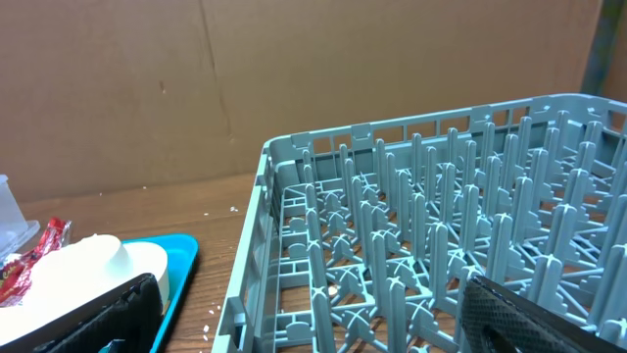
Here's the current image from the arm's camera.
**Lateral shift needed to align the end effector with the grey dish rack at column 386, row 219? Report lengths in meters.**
0.093 right

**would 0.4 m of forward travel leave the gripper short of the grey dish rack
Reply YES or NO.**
NO.

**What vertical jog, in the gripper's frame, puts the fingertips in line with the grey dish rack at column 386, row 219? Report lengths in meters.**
0.143 down

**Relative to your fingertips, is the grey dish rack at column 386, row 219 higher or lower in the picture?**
Higher.

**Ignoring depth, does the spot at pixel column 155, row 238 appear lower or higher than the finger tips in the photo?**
Higher.

